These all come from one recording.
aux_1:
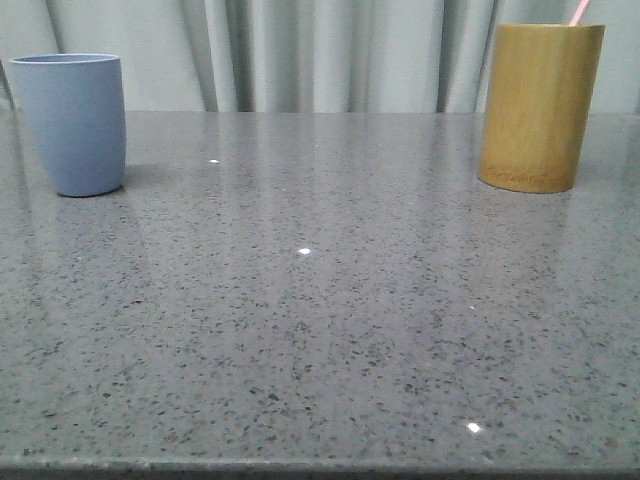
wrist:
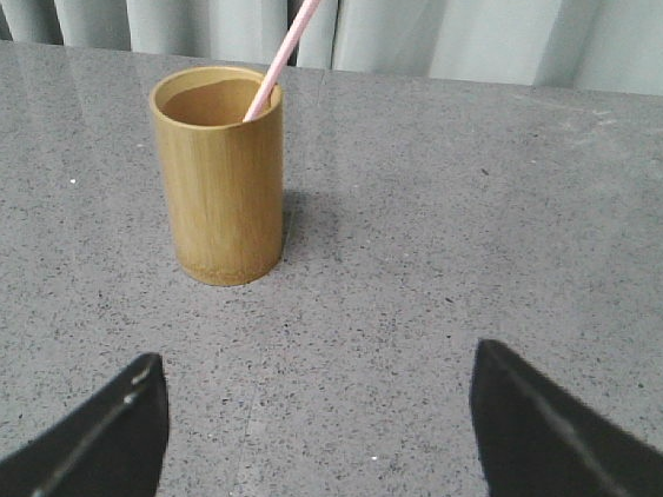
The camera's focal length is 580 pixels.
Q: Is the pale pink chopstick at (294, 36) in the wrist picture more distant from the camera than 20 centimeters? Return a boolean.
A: true
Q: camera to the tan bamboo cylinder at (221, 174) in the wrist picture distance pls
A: approximately 34.0 centimeters
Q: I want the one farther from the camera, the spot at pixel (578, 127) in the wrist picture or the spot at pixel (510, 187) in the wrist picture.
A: the spot at pixel (578, 127) in the wrist picture
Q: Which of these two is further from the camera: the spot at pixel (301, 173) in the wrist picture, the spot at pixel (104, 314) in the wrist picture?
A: the spot at pixel (301, 173) in the wrist picture
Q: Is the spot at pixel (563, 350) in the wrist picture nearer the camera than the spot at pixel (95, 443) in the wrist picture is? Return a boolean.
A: false
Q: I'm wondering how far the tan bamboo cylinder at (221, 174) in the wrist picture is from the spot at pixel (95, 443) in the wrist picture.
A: approximately 27.0 centimeters
